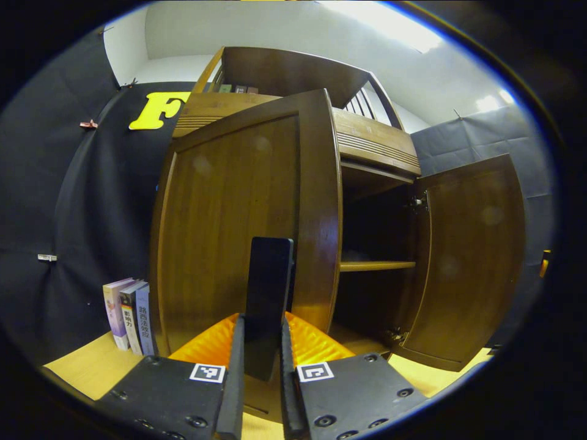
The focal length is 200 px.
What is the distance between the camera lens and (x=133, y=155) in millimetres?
594

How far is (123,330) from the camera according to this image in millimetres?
286

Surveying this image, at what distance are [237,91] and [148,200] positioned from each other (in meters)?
0.608

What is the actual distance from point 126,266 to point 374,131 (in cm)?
97.7

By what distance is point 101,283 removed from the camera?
1.540ft

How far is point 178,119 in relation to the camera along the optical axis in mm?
286

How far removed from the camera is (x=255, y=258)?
118 millimetres

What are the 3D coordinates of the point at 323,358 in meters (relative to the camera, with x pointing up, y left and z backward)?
(-0.077, -0.019, -0.074)

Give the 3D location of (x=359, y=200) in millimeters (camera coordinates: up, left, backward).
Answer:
(75, -235, -658)

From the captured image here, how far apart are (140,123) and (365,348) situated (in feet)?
4.362

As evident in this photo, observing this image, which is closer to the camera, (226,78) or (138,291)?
(138,291)

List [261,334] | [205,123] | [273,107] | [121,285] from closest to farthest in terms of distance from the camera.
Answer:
[261,334] < [273,107] < [205,123] < [121,285]

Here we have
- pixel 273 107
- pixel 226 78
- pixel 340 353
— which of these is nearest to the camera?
pixel 340 353

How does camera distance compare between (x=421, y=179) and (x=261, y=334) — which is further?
(x=421, y=179)

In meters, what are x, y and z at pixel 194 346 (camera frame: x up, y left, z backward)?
(-0.081, 0.050, -0.076)

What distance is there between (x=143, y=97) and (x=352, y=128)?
1.097m

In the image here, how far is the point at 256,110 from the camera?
7.75 inches

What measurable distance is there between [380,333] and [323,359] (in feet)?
1.744

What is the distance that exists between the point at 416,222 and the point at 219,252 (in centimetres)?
45.0

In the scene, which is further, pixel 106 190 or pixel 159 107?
pixel 159 107

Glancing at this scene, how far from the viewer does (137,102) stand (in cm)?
60.6

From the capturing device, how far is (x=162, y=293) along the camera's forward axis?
8.85 inches

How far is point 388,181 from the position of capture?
43.7 cm
